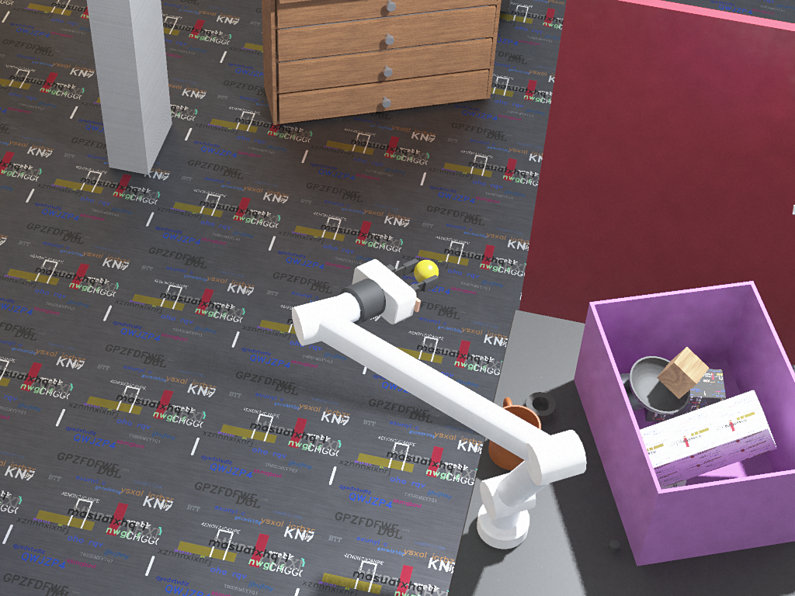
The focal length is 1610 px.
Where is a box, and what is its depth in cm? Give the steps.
Location: (708, 438)
Endpoints: (650, 459), (765, 419)
Apparent size = sqrt((765 - 650)^2 + (459 - 419)^2) = 122 px
True size: about 19.5 cm
Distance from the camera = focal length * true size / apparent size = 1610 * 19.5 / 122 = 257.3 cm
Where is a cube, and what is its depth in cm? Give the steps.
Location: (682, 372)
Endpoints: (668, 388), (698, 358)
Apparent size = sqrt((698 - 668)^2 + (388 - 358)^2) = 42 px
True size: about 7.2 cm
Distance from the camera = focal length * true size / apparent size = 1610 * 7.2 / 42 = 276.0 cm
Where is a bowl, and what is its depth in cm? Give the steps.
Location: (654, 387)
Endpoints: (639, 360), (675, 411)
Apparent size = sqrt((675 - 639)^2 + (411 - 360)^2) = 62 px
True size: about 10.7 cm
Distance from the camera = focal length * true size / apparent size = 1610 * 10.7 / 62 = 277.9 cm
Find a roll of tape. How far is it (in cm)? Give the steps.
Location: (544, 400)
Endpoints: (531, 394), (553, 416)
Apparent size = sqrt((553 - 531)^2 + (416 - 394)^2) = 31 px
True size: about 5.9 cm
Distance from the camera = focal length * true size / apparent size = 1610 * 5.9 / 31 = 306.4 cm
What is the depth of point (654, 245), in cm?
329.9
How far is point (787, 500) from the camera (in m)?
2.642
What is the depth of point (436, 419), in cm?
395.3
